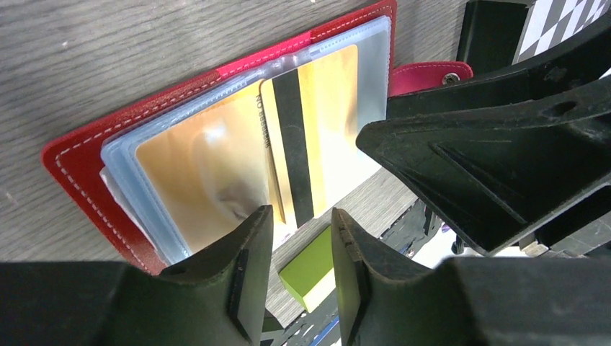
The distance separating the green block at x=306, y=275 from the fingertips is 0.06m.
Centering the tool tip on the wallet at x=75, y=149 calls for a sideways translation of 0.06m to the left.
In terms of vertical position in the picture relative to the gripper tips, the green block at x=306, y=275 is further down.
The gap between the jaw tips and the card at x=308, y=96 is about 0.05m.
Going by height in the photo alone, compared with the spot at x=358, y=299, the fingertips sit higher.
